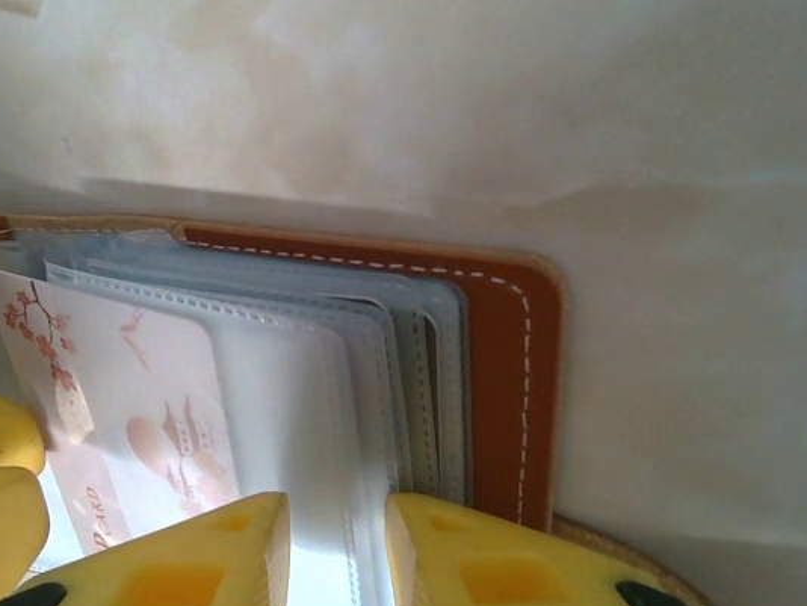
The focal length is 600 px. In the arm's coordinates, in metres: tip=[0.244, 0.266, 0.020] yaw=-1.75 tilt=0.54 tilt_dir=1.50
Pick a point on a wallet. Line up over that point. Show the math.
Wallet: at (374, 367)
Going straight down, the gripper lands at: (342, 519)
Offset right in the image ≈ 0.005 m
Offset up in the image ≈ 0.030 m
Image right, in the arm's axes = (cos(yaw), sin(yaw)) = (cos(-1.75), sin(-1.75)) = (-0.178, -0.984)
Image up, in the arm's axes = (-sin(yaw), cos(yaw)) = (0.984, -0.178)
Move = offset right × image right + offset up × image up = 0.005 × (-0.178, -0.984) + 0.030 × (0.984, -0.178) = (0.029, -0.010) m
Goal = tip + move = (0.244, 0.266) + (0.029, -0.010) = (0.273, 0.256) m
Distance to move = √(0.029² + (-0.010)²) = 0.031 m
Lined up before the move (within 0.02 m)? 0.031 ≥ 0.02, so no
